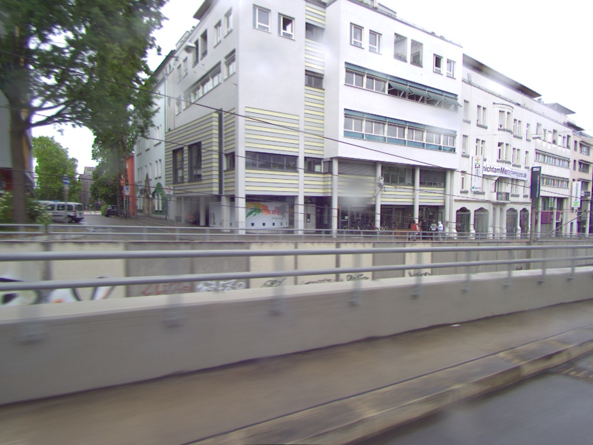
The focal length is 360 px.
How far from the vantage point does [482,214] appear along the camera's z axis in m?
42.0

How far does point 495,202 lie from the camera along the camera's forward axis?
43.3m

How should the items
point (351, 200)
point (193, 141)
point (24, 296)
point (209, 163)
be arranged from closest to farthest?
point (24, 296), point (209, 163), point (193, 141), point (351, 200)

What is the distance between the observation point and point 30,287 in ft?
30.8

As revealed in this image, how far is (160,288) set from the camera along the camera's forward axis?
11.1m

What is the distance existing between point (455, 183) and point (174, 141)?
1084 inches

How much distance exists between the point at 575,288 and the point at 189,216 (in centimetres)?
3125

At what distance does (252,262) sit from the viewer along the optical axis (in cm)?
1271

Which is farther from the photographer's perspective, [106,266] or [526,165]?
[526,165]

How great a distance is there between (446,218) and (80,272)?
3398cm

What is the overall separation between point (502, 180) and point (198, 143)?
35546 mm

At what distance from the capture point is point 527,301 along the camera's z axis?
603cm

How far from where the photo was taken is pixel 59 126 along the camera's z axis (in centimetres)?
1726

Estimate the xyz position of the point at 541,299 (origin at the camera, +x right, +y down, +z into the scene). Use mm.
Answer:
(4155, 1259, 6305)

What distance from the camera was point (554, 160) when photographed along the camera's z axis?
185 feet

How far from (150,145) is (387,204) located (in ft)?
100

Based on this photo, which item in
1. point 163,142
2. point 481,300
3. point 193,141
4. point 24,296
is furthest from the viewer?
point 163,142

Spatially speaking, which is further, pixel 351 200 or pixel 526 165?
pixel 526 165

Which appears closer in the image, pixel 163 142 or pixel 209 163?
pixel 209 163

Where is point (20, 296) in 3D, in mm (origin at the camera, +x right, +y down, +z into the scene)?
(-7179, 1861, 9289)

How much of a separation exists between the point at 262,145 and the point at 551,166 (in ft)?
162

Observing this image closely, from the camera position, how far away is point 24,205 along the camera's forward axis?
1762 cm

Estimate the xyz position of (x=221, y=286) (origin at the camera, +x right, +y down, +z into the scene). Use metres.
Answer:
(-2.53, 2.05, 12.11)
